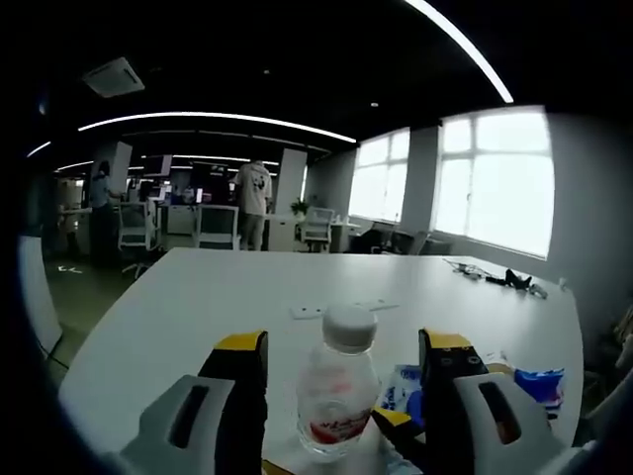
I want to know how far point column 288, row 179 is from the camera. Report lengths in m. Answer in a sentence.
The distance between the lens and point column 288, row 179 is 5.25 metres.
How far is point column 446, row 129 to point column 446, row 219? Report lengths in m. Answer in a sentence.
Point column 446, row 129 and point column 446, row 219 are 1.39 metres apart.
depth from camera for point column 276, row 217
Report lengths in m. Answer in a sentence.
The scene depth at point column 276, row 217 is 3.19 metres.
Let me know the depth of point column 258, row 273. Report lengths in m. Answer in a sentence.
Measured from the camera, point column 258, row 273 is 0.65 metres away.
Looking at this photo, what's the depth of point column 446, row 129? Report lengths in m. Answer in a sentence.
The camera sees point column 446, row 129 at a depth of 2.49 metres.
